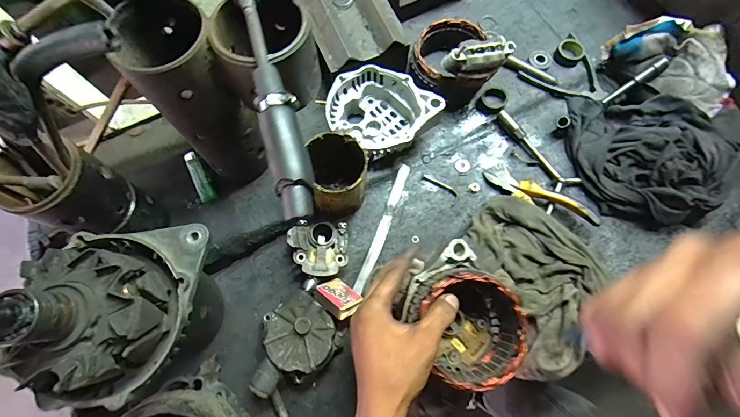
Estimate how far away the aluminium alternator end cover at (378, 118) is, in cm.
49.3
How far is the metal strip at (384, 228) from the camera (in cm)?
48.9
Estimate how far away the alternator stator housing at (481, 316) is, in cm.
38.7
